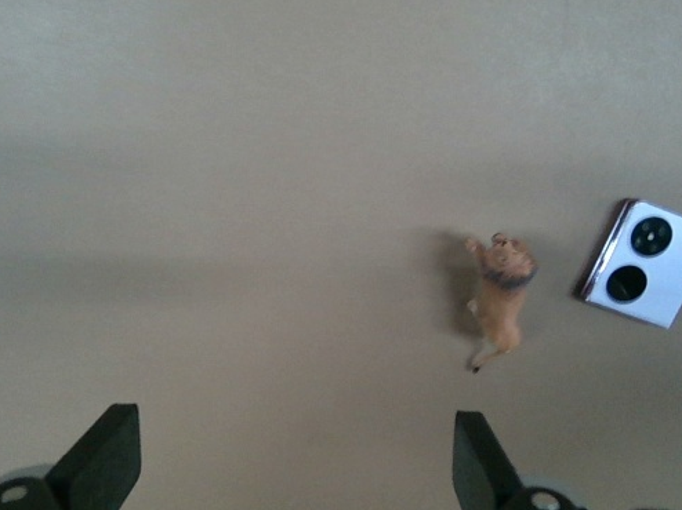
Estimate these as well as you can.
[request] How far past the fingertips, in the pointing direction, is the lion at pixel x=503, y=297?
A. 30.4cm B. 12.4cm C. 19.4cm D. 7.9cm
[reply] C
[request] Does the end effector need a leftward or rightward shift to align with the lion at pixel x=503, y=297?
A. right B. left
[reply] A
